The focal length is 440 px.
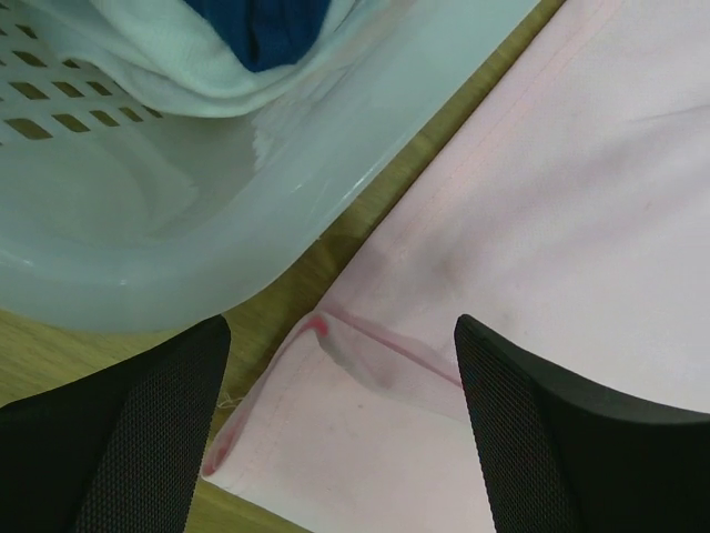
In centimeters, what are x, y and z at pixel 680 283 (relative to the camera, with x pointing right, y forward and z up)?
(15.8, 21.0, -0.6)

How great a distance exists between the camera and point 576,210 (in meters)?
0.192

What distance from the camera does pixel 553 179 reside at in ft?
0.615

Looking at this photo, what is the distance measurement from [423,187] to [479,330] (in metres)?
0.074

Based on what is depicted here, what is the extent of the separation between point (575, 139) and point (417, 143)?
0.229 ft

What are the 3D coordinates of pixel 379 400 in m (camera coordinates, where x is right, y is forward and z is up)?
(0.010, 0.199, -0.059)

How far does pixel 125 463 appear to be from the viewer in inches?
3.36

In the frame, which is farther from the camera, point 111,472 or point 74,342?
point 74,342

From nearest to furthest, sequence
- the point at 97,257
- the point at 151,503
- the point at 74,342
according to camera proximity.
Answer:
1. the point at 97,257
2. the point at 151,503
3. the point at 74,342

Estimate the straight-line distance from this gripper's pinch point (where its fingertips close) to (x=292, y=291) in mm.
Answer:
40

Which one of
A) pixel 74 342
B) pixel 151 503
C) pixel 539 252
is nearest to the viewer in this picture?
pixel 151 503

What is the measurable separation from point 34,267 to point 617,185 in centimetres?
21.2

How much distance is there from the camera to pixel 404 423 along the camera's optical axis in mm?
204

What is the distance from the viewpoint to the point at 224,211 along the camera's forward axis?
7.3 cm

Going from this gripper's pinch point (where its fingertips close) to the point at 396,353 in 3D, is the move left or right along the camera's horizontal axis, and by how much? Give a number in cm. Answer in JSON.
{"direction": "right", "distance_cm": 2.4}

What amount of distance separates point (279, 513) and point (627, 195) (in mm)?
219

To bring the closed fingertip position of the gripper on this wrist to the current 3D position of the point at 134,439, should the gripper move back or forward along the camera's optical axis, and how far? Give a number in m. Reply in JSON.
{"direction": "back", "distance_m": 0.061}

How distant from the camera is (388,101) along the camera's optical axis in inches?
2.70

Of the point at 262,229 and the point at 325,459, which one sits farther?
the point at 325,459

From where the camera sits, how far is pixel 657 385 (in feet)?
0.727

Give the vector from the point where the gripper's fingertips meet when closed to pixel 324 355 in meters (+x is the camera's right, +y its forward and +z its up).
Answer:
(-0.008, 0.041, -0.018)

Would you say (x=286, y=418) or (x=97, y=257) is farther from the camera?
(x=286, y=418)

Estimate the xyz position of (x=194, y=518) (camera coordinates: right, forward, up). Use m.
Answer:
(-0.076, 0.199, -0.114)

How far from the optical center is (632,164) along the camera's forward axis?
19.2 cm

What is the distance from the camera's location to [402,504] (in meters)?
0.215

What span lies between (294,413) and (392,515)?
0.077 meters

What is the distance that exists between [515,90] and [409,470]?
0.178 metres
